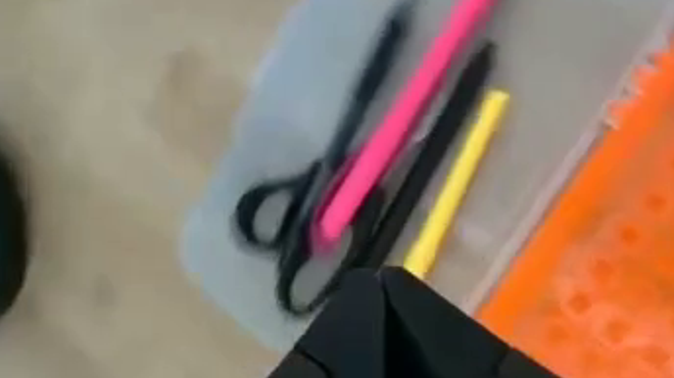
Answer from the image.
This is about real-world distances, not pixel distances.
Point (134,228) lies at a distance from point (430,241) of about seventeen centimetres.
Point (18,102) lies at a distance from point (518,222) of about thirty-one centimetres.
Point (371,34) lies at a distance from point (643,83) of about twelve centimetres.
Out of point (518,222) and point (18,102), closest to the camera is point (518,222).
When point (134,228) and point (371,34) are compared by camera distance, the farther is point (134,228).
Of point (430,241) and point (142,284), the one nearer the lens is point (430,241).
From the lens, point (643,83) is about twenty-five centimetres away.
